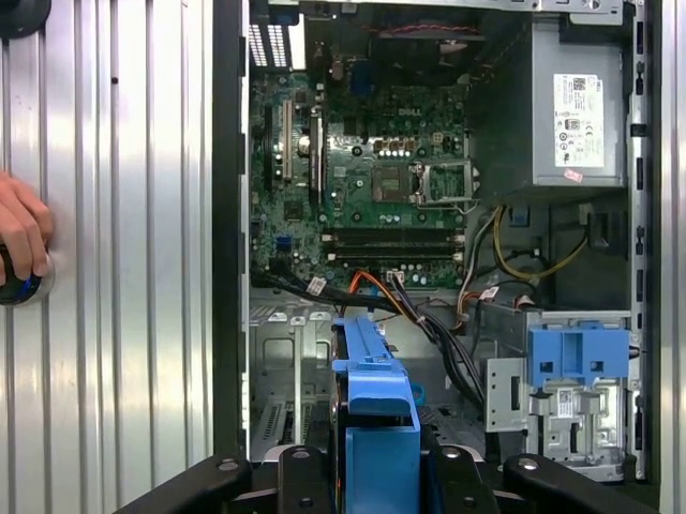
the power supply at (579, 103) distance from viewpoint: 14 in.
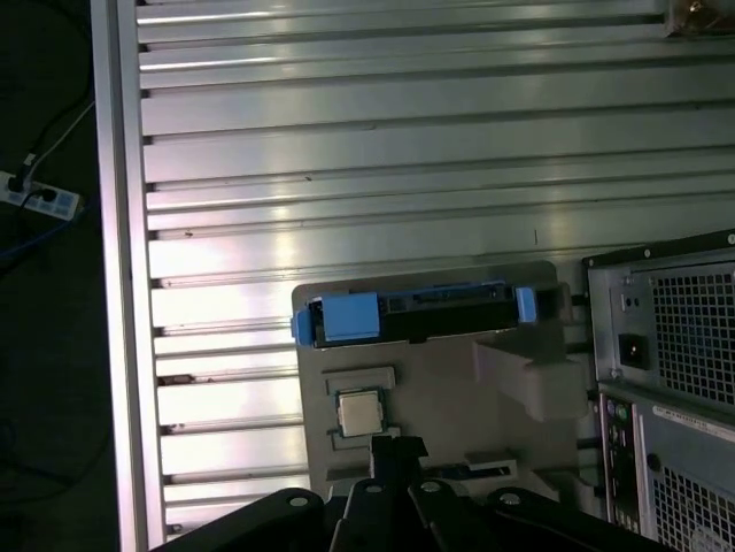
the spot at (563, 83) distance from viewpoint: 15 in.
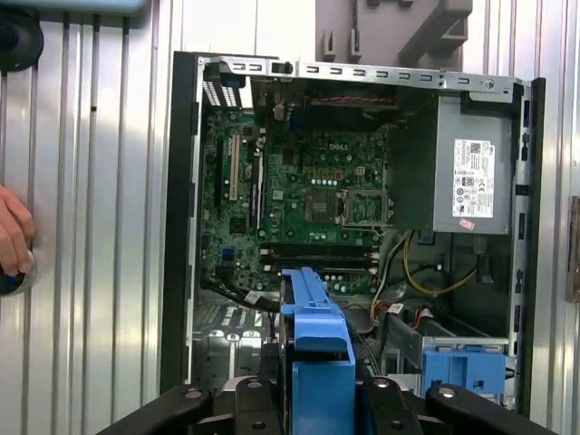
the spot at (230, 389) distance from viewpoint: 5 in.
